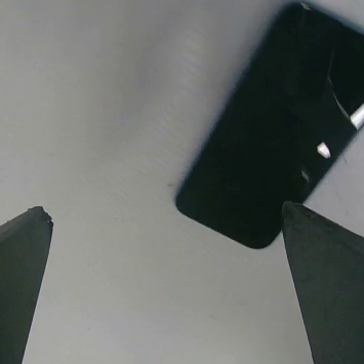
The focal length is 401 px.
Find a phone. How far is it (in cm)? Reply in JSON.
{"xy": [291, 153], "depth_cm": 23.1}
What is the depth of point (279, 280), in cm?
28.2
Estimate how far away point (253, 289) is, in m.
0.291
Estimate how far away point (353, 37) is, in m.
0.197
